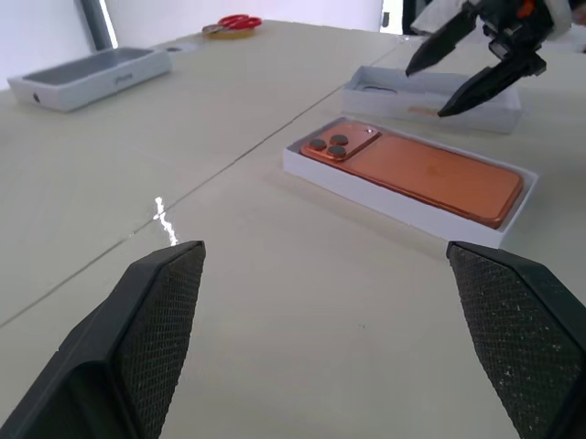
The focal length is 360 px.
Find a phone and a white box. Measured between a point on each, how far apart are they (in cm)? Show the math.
Phone: pixel (474, 189), depth ≈ 25.1 cm
White box: pixel (440, 223), depth ≈ 23.7 cm
Offset in the image plane ≈ 3.8 cm
Depth offset = 25.1 - 23.7 = 1.4 cm
Straight-line distance = sqrt(offset in the image plane^2 + depth offset^2) = sqrt(3.8^2 + 1.4^2) = 4.0 cm
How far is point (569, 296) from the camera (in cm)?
6.6
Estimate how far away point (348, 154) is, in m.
0.291
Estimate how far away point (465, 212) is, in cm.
23.2
